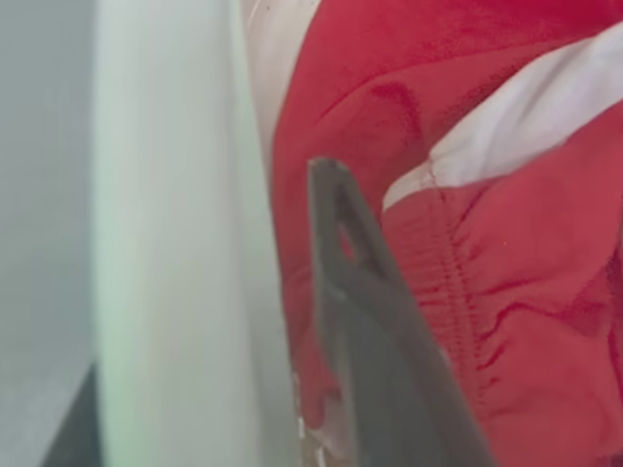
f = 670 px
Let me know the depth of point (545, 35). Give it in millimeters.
Around 181 millimetres.
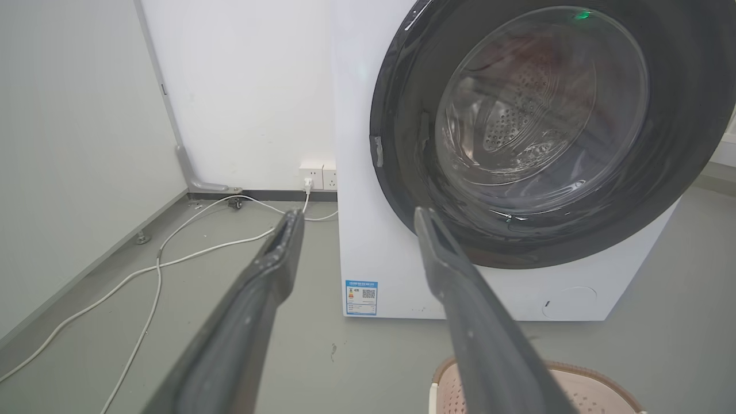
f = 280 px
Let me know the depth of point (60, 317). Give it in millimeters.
Around 717 millimetres.
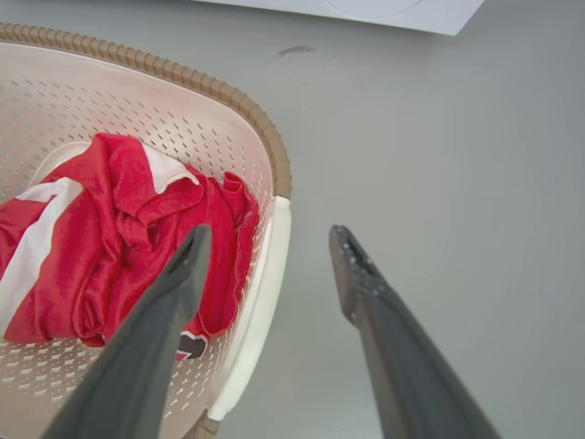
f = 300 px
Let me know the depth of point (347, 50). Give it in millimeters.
Around 394 millimetres.
